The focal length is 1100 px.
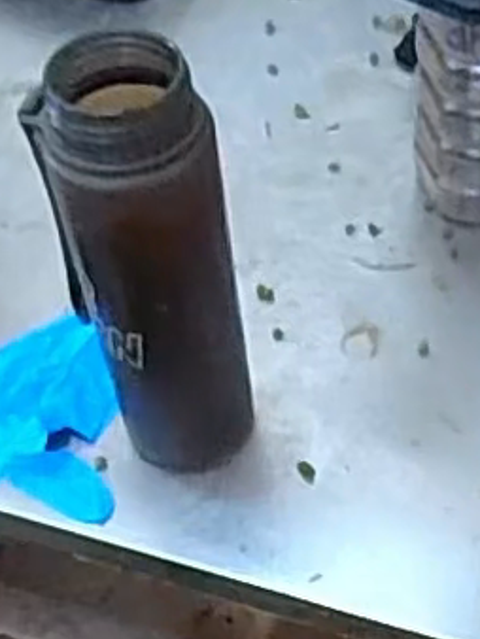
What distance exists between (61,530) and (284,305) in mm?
168

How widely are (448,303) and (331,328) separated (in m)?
0.064

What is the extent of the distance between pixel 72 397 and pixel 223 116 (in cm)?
22.7

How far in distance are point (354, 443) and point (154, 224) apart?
0.548ft

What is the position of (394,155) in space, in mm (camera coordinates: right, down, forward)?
(91, -94, 659)

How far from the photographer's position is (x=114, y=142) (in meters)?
0.399

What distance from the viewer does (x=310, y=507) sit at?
508mm

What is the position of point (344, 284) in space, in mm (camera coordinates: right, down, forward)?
(57, -18, 598)

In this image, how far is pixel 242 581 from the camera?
1.596ft

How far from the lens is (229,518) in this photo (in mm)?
510

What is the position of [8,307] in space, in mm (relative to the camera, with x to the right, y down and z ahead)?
(-125, -5, 619)

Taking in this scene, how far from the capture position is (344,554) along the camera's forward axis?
0.489m

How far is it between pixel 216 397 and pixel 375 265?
15.6cm

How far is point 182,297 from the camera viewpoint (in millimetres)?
453

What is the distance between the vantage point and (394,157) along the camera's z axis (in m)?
0.658

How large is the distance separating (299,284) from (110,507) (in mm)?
163

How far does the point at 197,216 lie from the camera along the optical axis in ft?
1.419

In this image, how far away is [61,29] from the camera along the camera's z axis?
771 mm
